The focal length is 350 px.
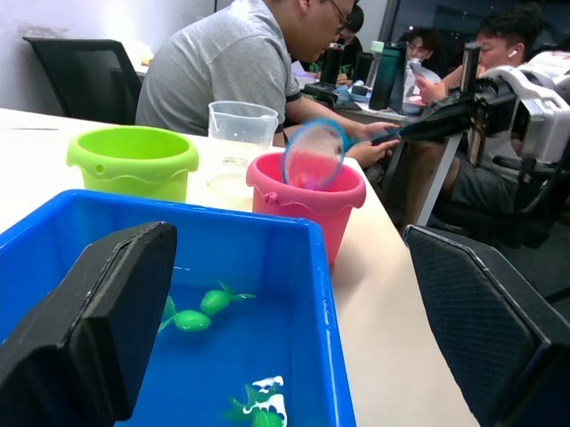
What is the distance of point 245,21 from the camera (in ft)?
2.765

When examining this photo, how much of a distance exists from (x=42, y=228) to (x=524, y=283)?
0.859 ft

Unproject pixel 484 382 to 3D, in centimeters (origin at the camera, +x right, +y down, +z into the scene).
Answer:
(3.9, 3.2, 6.5)

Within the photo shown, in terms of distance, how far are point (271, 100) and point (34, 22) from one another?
2.002ft

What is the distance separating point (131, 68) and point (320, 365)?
132.3 cm

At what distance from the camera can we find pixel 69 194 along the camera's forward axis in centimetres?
26.0

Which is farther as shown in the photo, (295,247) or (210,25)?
(210,25)

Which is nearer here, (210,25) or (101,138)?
(101,138)

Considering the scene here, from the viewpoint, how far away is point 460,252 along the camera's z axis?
73mm

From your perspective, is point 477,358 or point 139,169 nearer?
point 477,358

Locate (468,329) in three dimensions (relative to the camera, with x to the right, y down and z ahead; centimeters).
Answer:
(3.8, 2.3, 6.9)

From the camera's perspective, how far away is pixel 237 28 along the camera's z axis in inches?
32.98

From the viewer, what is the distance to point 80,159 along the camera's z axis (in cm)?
29.6

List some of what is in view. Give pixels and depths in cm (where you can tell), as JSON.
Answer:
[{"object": "cluttered desk", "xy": [356, 101], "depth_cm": 142.4}, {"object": "black office chair", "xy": [85, 67]}]

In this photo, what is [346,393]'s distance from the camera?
0.148 m

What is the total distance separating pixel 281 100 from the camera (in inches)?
34.70

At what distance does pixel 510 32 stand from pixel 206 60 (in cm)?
106.2

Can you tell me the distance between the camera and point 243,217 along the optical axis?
0.900 ft
